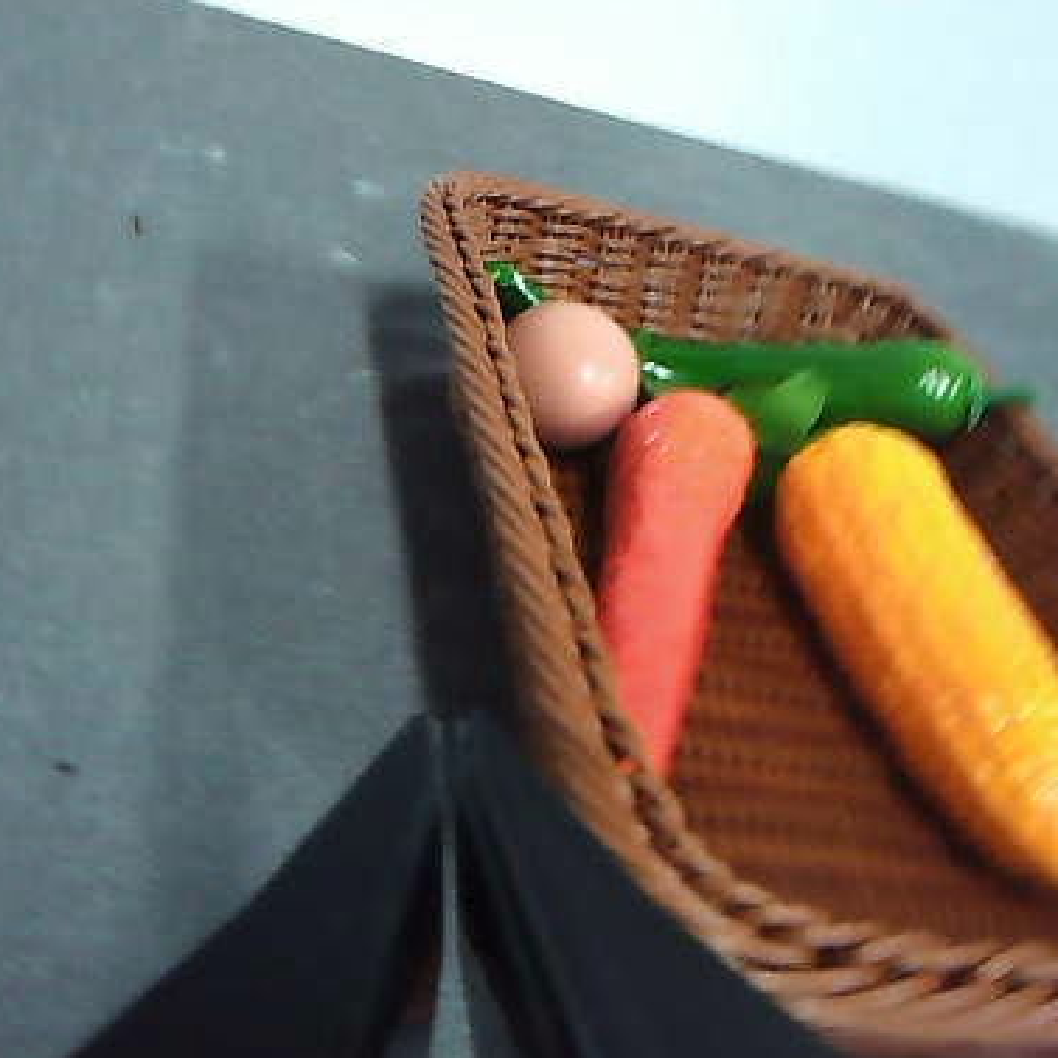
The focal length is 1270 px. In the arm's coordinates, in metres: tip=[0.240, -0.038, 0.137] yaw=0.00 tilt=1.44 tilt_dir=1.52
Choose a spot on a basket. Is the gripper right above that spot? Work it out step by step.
Basket: pixel (992, 961)
Going straight down, the gripper lands: below the image
Offset right in the image: about 0.111 m
Offset up in the image: about 0.048 m
Image right, in the arm's axes = (cos(yaw), sin(yaw)) = (cos(0.00), sin(0.00)) = (1.000, 0.000)
Image up, in the arm's axes = (-sin(yaw), cos(yaw)) = (0.000, 1.000)
Move = offset right * image right + offset up * image up = 0.111 * (1.000, 0.000) + 0.048 * (0.000, 1.000) = (0.111, 0.048) m
New position = tip + move = (0.240, -0.038) + (0.111, 0.048) = (0.351, 0.010) m
Length of the move = sqrt(0.111^2 + 0.048^2) = 0.121 m
Lined up (within 0.02 m)? 0.121 >= 0.02, so no
